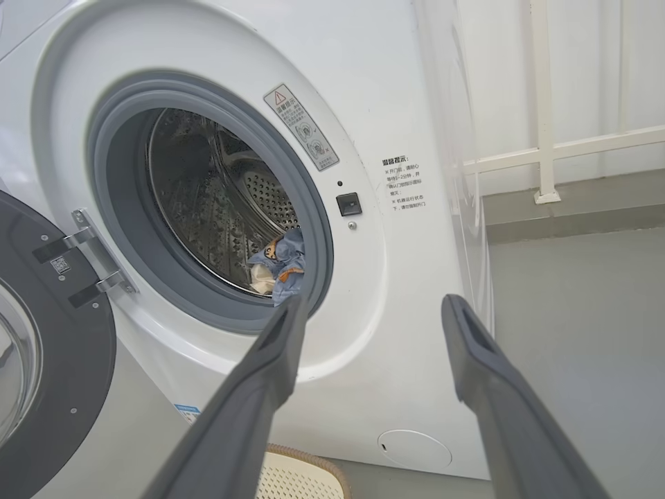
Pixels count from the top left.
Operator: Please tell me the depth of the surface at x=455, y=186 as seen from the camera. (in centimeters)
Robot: Around 27.7 centimeters.
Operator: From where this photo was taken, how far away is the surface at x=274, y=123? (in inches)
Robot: Around 11.8 inches.
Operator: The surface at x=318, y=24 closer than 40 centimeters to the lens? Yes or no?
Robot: Yes.
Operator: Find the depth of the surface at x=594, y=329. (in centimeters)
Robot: Around 60.0 centimeters.
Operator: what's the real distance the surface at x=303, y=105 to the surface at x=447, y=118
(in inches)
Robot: Around 4.7 inches.
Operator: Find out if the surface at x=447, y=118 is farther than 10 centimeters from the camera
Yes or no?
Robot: Yes.
